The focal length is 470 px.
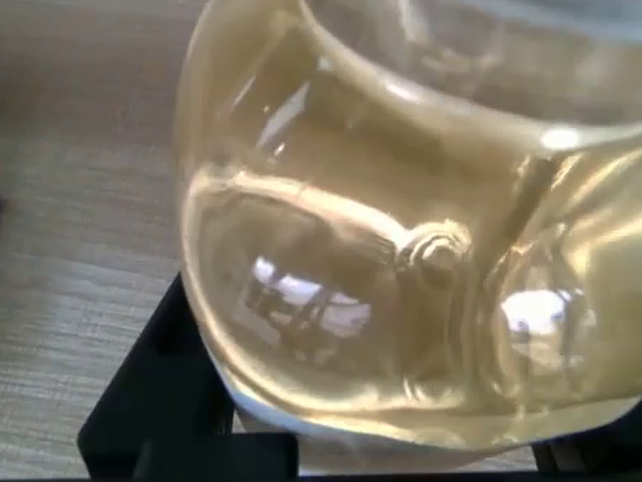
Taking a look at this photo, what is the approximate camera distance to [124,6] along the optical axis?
11.80 inches

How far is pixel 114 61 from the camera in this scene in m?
0.276

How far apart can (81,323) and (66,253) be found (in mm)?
36

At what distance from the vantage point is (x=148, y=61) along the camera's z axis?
0.906ft

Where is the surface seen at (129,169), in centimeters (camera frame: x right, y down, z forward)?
(-9.9, -3.7, 23.8)

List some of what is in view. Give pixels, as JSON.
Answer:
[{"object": "bottle", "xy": [466, 236]}]

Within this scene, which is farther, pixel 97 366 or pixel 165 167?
pixel 165 167

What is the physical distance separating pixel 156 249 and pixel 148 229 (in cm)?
1.2

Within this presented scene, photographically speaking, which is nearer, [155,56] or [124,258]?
[124,258]

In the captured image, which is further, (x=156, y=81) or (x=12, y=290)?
(x=156, y=81)

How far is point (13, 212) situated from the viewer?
221 millimetres

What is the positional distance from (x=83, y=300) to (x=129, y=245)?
0.032 meters

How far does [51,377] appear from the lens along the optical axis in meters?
0.187

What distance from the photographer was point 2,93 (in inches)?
10.12

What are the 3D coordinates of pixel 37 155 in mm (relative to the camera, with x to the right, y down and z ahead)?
(-147, -44, 238)

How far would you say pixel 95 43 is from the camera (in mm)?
282

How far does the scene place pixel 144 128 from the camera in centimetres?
25.2

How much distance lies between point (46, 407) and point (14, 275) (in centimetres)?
6.3
